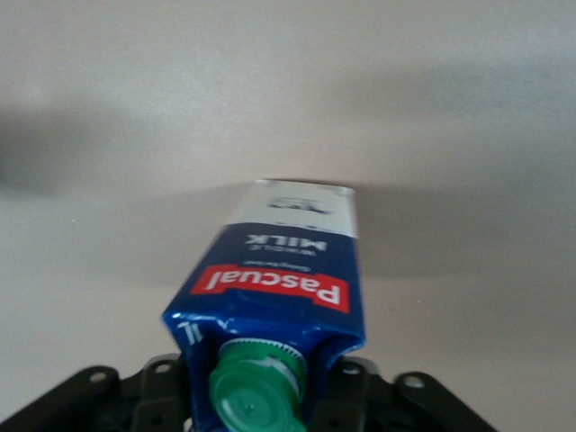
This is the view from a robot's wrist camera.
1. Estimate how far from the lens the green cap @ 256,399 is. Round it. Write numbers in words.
eleven centimetres
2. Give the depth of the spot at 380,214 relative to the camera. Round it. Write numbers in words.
twenty-nine centimetres
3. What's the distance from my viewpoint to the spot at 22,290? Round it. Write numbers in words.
thirty-five centimetres
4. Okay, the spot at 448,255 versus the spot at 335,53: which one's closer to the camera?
the spot at 335,53
